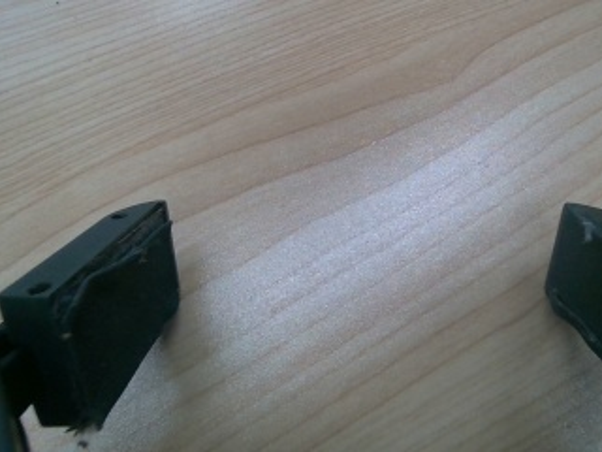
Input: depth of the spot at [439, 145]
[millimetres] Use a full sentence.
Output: The distance from the camera to the spot at [439, 145] is 138 mm.
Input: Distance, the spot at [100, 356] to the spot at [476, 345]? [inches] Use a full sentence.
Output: The estimated distance from the spot at [476, 345] to the spot at [100, 356] is 3.8 in.
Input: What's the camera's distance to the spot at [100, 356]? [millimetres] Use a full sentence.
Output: Seen from the camera, the spot at [100, 356] lies at a depth of 75 mm.
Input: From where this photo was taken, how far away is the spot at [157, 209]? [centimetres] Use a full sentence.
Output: The estimated depth of the spot at [157, 209] from the camera is 9.3 cm.
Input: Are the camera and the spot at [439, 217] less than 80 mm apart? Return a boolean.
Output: False
